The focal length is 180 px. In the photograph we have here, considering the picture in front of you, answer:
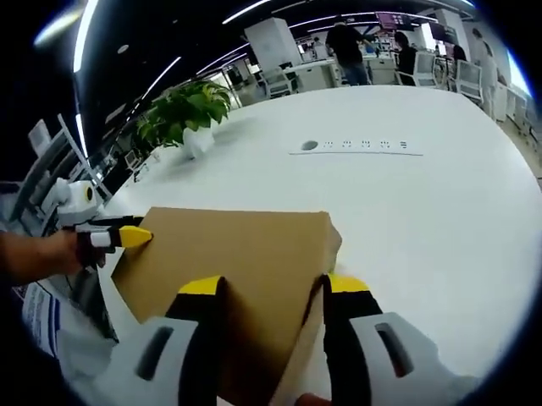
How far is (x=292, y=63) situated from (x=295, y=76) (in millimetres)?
2229

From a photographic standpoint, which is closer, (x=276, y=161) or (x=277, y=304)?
(x=277, y=304)

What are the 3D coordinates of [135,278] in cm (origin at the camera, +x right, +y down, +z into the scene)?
(-15.5, 9.0, 14.6)

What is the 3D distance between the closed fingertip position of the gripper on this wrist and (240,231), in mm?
53

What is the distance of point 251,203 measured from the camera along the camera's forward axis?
325mm

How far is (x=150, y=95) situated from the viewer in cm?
433.4

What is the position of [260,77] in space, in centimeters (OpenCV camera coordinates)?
(-21.1, -230.7, 277.5)

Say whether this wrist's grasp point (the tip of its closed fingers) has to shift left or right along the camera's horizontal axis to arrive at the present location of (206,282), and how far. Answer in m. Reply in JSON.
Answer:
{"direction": "left", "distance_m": 0.051}

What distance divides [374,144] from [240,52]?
6.14 meters

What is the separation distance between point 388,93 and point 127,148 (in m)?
6.96

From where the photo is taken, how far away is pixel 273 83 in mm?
2774

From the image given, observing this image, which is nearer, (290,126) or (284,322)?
(284,322)

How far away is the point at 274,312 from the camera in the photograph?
0.298 ft

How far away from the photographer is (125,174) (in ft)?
6.75

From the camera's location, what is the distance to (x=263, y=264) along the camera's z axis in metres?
0.12

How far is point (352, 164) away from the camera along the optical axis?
29.7 cm

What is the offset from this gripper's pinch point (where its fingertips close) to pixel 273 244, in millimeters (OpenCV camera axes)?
(-10, -23, 3)

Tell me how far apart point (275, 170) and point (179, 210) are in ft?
0.71

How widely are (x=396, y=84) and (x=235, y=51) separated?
4.92 meters

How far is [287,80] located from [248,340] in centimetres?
335.9

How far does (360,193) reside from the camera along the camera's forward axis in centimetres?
24.7

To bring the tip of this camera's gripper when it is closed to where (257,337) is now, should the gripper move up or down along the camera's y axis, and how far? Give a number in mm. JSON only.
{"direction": "down", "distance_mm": 24}

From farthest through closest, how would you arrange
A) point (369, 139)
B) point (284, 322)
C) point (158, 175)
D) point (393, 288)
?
point (158, 175) → point (369, 139) → point (393, 288) → point (284, 322)

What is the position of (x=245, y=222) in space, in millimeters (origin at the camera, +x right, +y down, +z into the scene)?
(-24, 19, 157)

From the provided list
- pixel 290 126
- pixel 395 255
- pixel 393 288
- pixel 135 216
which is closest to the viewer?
pixel 393 288

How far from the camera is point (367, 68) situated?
71.83 inches
